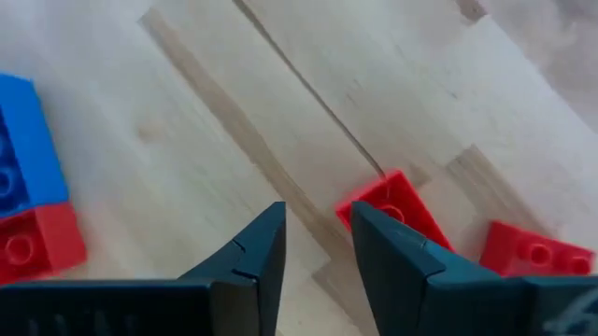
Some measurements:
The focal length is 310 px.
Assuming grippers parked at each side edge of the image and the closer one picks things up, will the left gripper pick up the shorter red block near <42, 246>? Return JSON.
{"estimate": "yes"}

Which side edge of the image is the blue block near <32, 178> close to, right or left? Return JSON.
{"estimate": "left"}

